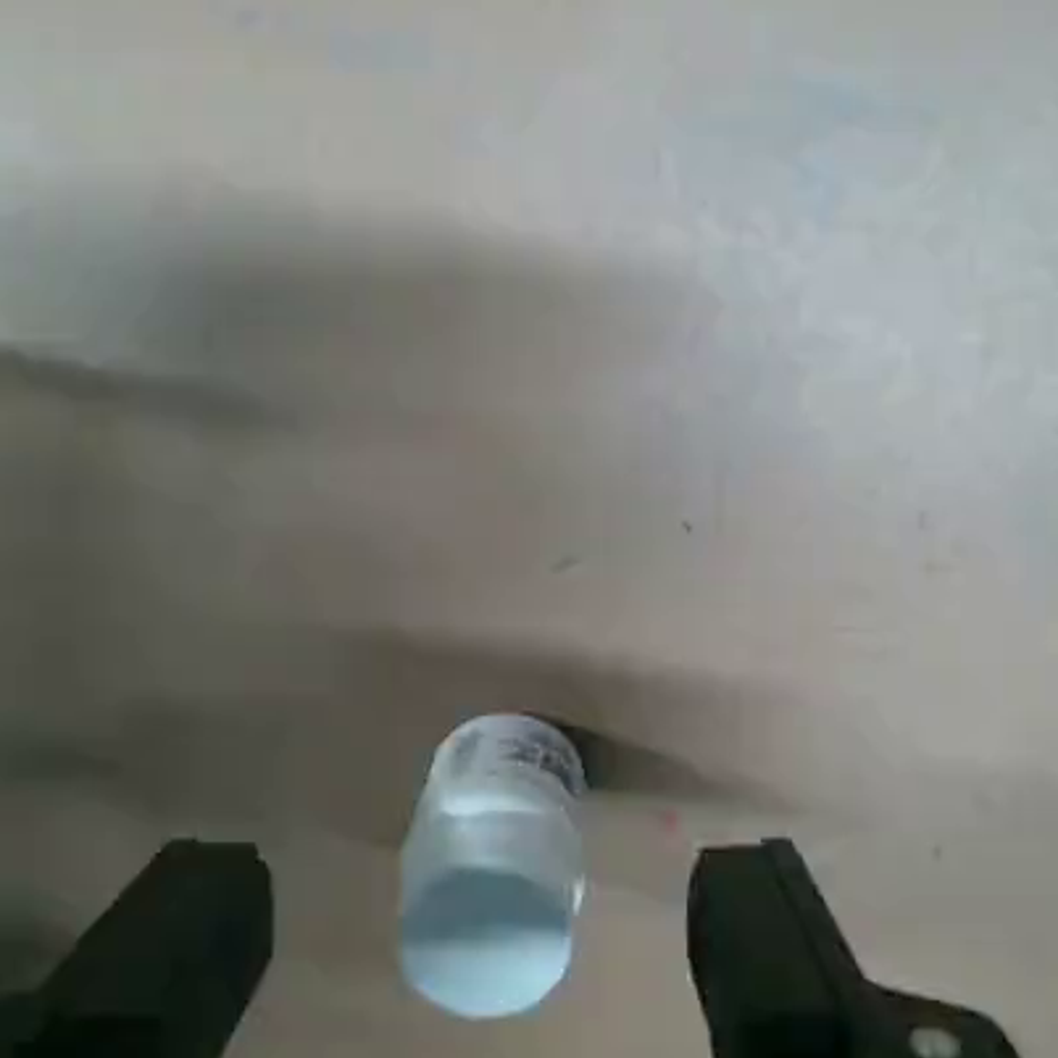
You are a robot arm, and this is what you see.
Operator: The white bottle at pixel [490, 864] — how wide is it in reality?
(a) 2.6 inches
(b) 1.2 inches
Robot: b
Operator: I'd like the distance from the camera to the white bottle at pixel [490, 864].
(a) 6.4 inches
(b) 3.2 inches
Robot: a
